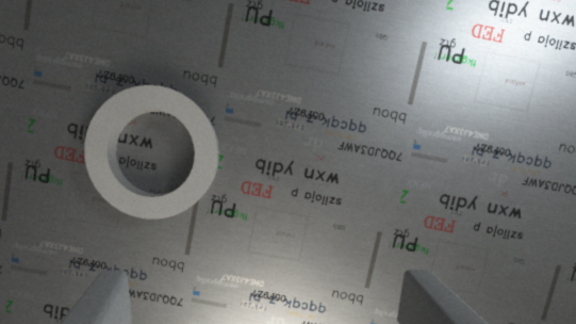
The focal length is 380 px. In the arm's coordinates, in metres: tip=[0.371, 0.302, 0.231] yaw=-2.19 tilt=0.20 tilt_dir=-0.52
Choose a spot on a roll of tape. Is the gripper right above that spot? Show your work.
Roll of tape: pixel (109, 165)
Spot straight below the gripper: (250, 200)
Gap right in the picture ≈ -0.124 m
Gap up in the picture ≈ 0.032 m
Picture right, in the arm's axes = (cos(yaw), sin(yaw)) = (cos(-2.19), sin(-2.19)) = (-0.580, -0.814)
Picture up, in the arm's axes = (-sin(yaw), cos(yaw)) = (0.814, -0.580)
Move = gap right × picture right + gap up × picture up = -0.124 × (-0.580, -0.814) + 0.032 × (0.814, -0.580) = (0.098, 0.082) m
New position = tip + move = (0.371, 0.302) + (0.098, 0.082) = (0.469, 0.384) m
Length of the move = √(0.098² + 0.082²) = 0.128 m
Lined up (within 0.02 m)? 0.128 ≥ 0.02, so no
